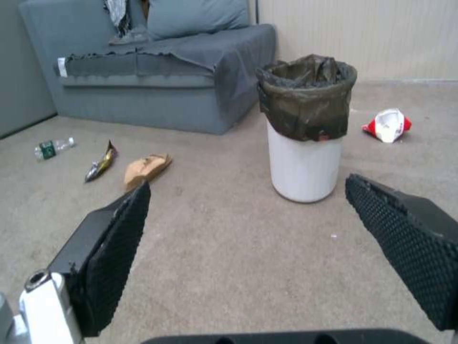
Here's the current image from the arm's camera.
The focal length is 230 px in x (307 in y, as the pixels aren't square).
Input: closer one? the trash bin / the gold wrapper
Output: The trash bin
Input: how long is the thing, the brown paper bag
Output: ~18.1 centimeters
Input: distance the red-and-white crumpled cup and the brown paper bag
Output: ~87.4 centimeters
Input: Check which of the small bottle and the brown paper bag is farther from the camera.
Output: The small bottle
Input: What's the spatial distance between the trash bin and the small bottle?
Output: ~114.9 centimeters
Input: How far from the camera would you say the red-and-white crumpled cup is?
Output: ~83.3 centimeters
